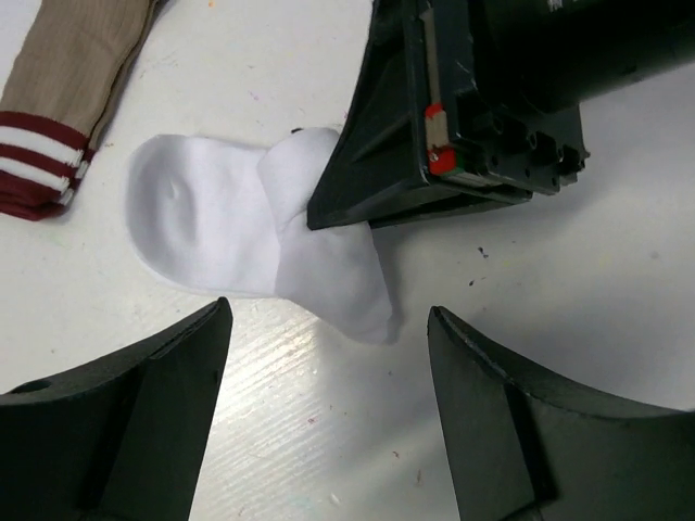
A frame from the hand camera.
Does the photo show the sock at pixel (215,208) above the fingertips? yes
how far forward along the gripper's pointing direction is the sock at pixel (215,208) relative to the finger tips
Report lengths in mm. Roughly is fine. about 90 mm
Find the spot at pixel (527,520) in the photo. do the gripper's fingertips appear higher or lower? higher
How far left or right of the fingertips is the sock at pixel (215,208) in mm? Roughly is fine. left by 67 mm
